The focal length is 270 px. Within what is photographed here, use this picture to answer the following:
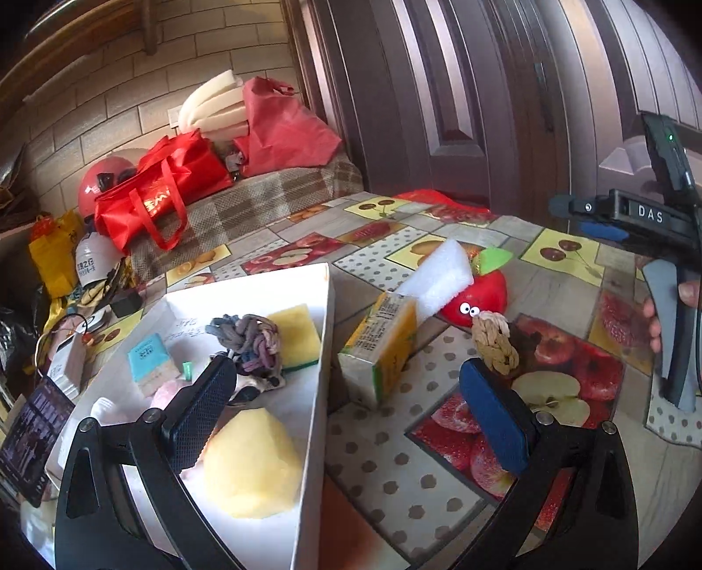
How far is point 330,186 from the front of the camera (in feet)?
2.455

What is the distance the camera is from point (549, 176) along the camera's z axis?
383 mm

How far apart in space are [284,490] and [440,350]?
0.158 m

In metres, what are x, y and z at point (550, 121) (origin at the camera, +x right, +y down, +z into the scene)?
(0.376, -0.308, 0.321)

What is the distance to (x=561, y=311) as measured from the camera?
0.202 m

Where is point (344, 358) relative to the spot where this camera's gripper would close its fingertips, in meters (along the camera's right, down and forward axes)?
(-0.002, 0.008, 0.027)

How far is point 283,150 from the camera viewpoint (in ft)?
2.199

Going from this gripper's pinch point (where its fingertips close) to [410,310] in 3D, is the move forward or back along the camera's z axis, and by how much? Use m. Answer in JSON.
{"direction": "forward", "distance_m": 0.058}

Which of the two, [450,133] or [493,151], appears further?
[450,133]

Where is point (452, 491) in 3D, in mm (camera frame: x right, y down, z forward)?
(59, 114, 111)

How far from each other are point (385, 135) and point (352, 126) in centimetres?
11.7

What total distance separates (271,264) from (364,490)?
1.223 ft

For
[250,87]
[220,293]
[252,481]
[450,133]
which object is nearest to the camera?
[252,481]

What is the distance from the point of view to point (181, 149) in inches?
21.76

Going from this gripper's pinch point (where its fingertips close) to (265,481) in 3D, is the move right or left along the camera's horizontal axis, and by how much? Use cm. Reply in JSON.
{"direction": "left", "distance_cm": 4.3}

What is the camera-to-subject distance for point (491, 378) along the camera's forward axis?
0.087 m

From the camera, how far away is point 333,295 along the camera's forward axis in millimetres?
297

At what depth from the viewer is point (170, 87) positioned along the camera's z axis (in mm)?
651

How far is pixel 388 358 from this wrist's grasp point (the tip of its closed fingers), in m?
0.040

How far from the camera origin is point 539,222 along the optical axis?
0.452 metres

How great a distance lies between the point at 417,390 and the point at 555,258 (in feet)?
0.870

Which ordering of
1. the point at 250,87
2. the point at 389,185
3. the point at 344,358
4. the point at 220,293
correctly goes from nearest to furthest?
the point at 344,358 < the point at 220,293 < the point at 250,87 < the point at 389,185

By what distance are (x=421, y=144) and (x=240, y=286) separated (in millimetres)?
775

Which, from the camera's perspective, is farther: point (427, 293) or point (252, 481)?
point (427, 293)

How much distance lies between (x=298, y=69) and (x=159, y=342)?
1.082 m

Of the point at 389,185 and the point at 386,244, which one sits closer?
the point at 386,244

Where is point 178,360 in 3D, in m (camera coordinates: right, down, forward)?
(-0.189, 0.082, 0.252)
